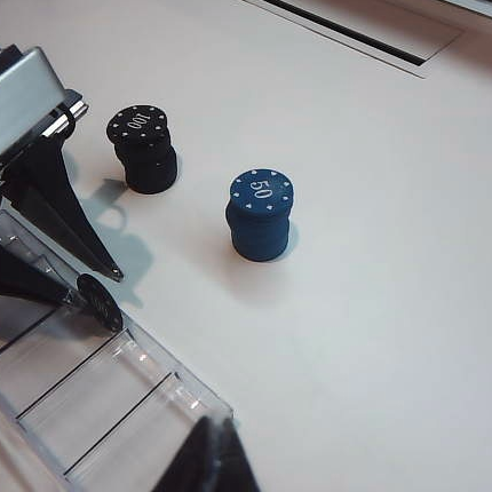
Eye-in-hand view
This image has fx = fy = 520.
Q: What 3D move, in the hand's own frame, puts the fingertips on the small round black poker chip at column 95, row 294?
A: 89 mm to the left, 108 mm down, 161 mm forward
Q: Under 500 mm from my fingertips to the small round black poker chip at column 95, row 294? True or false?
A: true
